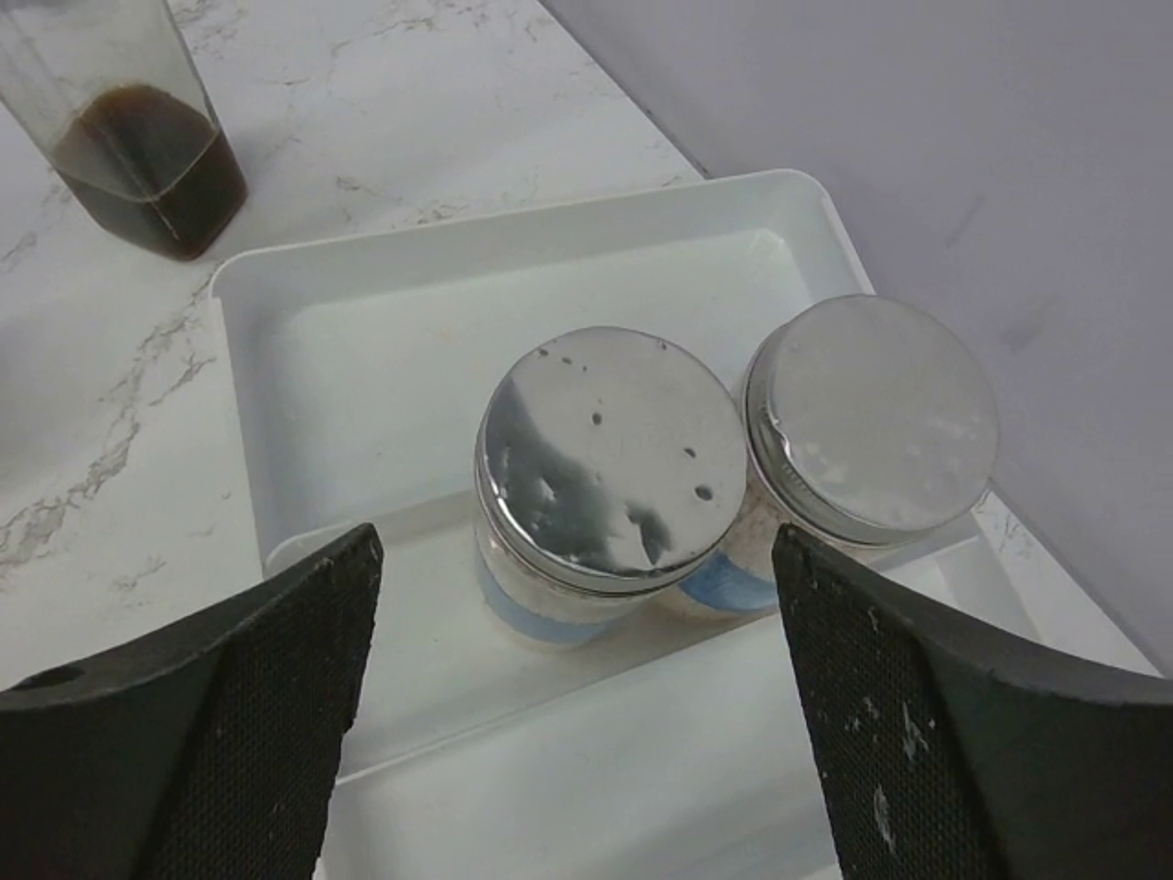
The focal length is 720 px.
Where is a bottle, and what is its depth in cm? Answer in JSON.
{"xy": [99, 81], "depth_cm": 24.1}
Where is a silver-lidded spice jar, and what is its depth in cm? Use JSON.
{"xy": [869, 413], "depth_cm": 15.6}
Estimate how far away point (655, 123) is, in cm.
39.1
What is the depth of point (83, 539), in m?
0.27
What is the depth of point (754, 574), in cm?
20.1
